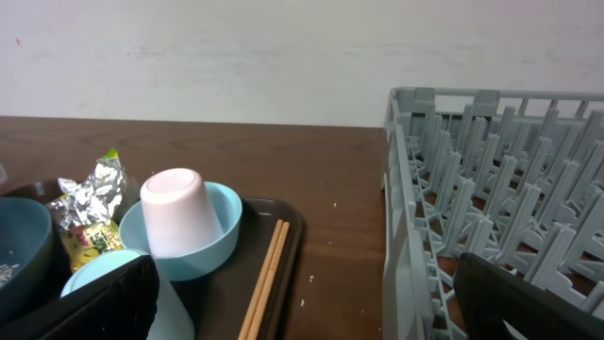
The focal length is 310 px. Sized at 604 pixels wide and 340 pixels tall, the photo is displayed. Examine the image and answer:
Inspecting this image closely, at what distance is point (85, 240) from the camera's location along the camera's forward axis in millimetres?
323

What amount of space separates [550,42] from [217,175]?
1.864 feet

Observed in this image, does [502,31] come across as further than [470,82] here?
No

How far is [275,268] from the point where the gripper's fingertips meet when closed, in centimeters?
21.5

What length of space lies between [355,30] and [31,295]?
1.778ft

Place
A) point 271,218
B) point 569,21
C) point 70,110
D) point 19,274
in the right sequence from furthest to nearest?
1. point 70,110
2. point 569,21
3. point 271,218
4. point 19,274

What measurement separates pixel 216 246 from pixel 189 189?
59 millimetres

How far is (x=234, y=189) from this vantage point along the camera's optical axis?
439 millimetres

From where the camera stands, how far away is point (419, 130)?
50.6 centimetres

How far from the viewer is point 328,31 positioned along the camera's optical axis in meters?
0.528

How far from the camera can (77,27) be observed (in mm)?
599

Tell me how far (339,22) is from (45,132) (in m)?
0.640

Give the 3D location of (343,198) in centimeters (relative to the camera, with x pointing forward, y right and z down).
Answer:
(41.2, 5.9, 4.0)

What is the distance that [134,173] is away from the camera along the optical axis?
48.4cm

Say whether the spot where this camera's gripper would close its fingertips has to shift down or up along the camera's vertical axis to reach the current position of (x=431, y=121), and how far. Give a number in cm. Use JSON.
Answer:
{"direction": "up", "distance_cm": 11.0}

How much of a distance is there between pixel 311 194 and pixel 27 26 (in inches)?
26.73

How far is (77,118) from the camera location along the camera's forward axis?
70.7cm

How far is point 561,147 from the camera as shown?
41.0 centimetres

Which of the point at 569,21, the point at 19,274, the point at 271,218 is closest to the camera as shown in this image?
the point at 19,274

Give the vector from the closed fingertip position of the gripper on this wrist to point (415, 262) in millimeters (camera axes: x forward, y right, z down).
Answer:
(88, 70, 21)

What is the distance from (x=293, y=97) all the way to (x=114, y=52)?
14.71 inches

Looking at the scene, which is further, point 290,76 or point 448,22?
point 290,76

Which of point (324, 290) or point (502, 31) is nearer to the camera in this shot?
point (324, 290)

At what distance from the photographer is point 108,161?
0.355 meters

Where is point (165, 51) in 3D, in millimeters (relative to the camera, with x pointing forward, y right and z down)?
(593, -260, -228)

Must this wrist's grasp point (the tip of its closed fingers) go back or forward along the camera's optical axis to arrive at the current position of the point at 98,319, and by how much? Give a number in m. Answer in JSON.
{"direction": "back", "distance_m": 0.025}

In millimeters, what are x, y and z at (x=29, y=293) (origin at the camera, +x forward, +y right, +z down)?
(262, -232, 107)
